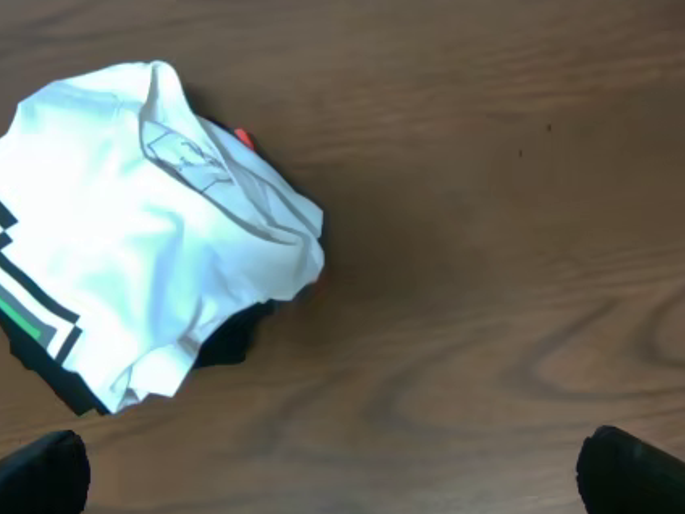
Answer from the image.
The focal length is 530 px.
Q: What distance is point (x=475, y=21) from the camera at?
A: approximately 0.52 m
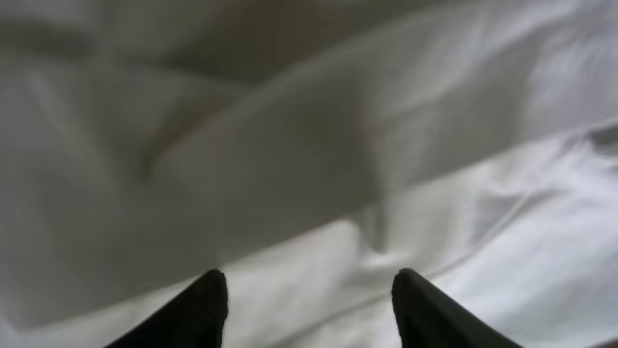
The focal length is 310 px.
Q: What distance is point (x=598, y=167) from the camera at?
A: approximately 0.12 m
